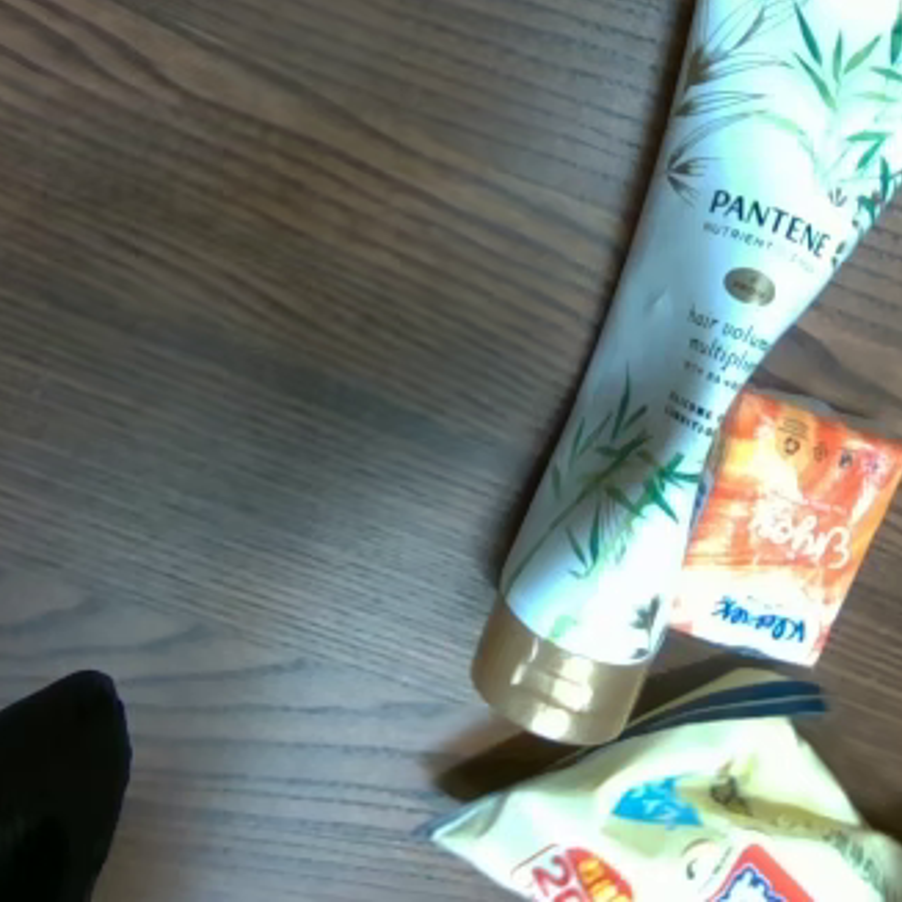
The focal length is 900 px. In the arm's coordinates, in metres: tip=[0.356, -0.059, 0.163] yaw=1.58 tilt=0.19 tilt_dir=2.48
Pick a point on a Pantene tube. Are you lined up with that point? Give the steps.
Pantene tube: at (831, 62)
Going straight down, the gripper lands at: (504, 347)
Gap right in the image ≈ 0.078 m
Gap up in the image ≈ 0.075 m
Image right, in the arm's axes = (cos(yaw), sin(yaw)) = (cos(1.58), sin(1.58)) = (-0.009, 1.000)
Image up, in the arm's axes = (-sin(yaw), cos(yaw)) = (-1.000, -0.009)
Move = gap right · image right + gap up · image up = 0.078 · (-0.009, 1.000) + 0.075 · (-1.000, -0.009) = (-0.076, 0.077) m
Target = tip + move = (0.356, -0.059) + (-0.076, 0.077) = (0.280, 0.018) m
Length of the move = √((-0.076)² + 0.077²) = 0.108 m
Lined up (within 0.02 m)? 0.108 ≥ 0.02, so no
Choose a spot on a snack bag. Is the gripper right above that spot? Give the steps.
Snack bag: at (801, 473)
Going straight down, the gripper lands at: (504, 347)
Gap right in the image ≈ 0.080 m
Gap up in the image ≈ -0.031 m
Image right, in the arm's axes = (cos(yaw), sin(yaw)) = (cos(1.58), sin(1.58)) = (-0.009, 1.000)
Image up, in the arm's axes = (-sin(yaw), cos(yaw)) = (-1.000, -0.009)
Move = gap right · image right + gap up · image up = 0.080 · (-0.009, 1.000) + (-0.031) · (-1.000, -0.009) = (0.030, 0.080) m
Target = tip + move = (0.356, -0.059) + (0.030, 0.080) = (0.386, 0.021) m
Length of the move = √(0.030² + 0.080²) = 0.085 m
Lined up (within 0.02 m)? 0.085 ≥ 0.02, so no
